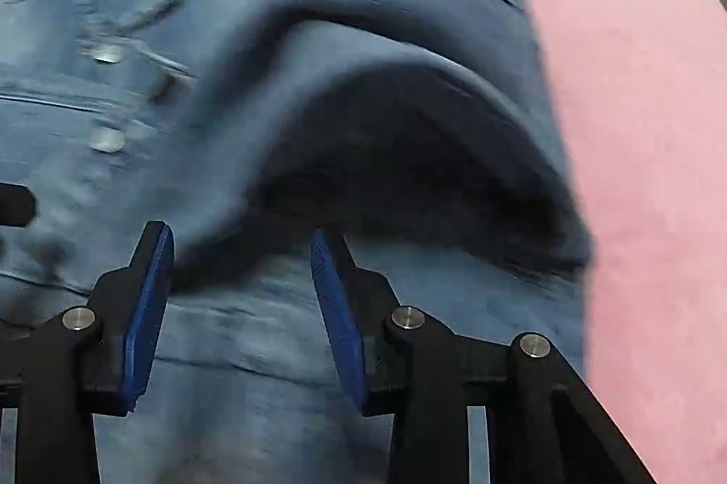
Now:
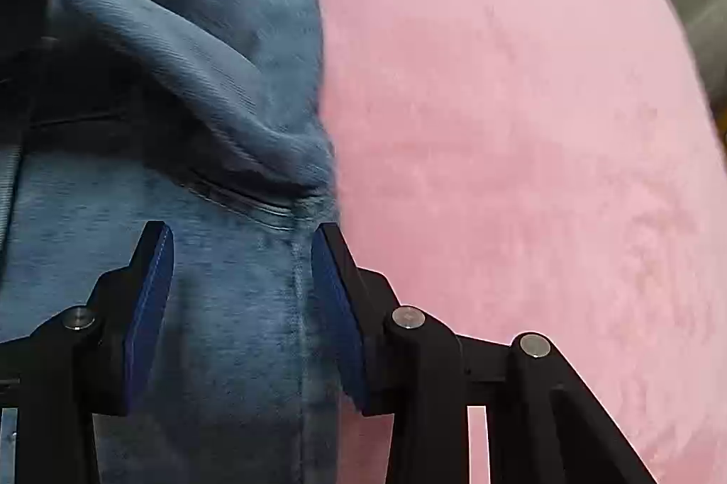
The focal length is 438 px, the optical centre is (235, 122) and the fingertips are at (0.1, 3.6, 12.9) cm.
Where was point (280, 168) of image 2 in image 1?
[567, 246]
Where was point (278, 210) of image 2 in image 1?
[564, 281]
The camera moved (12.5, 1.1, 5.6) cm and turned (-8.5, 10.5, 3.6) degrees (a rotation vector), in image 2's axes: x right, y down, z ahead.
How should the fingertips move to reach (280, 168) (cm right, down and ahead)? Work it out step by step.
In image 1: (567, 246)
Lens distortion: too large to triangulate
Depth by eye ≈ 13.7 cm
Right of the camera = (x - centre x) × depth / focal length = (280 - 235) × 13.7 / 438 = 1.4 cm
Down from the camera = (y - centre y) × depth / focal length = (168 - 122) × 13.7 / 438 = 1.4 cm
Offset = (right, down, depth) - fingertips = (1.4, 1.4, 13.7) - (0.1, 3.6, 12.9) = (1.3, -2.2, 0.8) cm
Between the fingers? no
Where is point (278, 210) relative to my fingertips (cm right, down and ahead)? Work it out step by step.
In image 1: (564, 281)
Lens distortion: too large to triangulate
Depth by eye ≈ 14.4 cm
Right of the camera = (x - centre x) × depth / focal length = (278 - 235) × 14.4 / 438 = 1.4 cm
Down from the camera = (y - centre y) × depth / focal length = (210 - 122) × 14.4 / 438 = 2.9 cm
Offset = (right, down, depth) - fingertips = (1.4, 2.9, 14.4) - (0.1, 3.6, 12.9) = (1.3, -0.7, 1.5) cm
Between the fingers? no
